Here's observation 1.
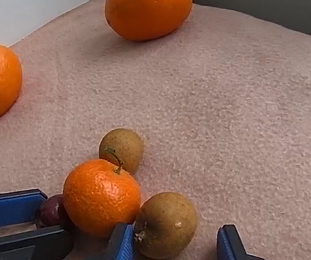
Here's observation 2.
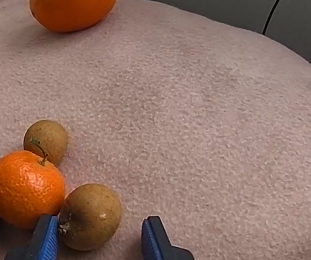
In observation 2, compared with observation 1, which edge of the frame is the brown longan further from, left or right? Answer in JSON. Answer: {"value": "right"}
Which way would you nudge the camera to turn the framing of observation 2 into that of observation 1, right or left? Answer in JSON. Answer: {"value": "left"}
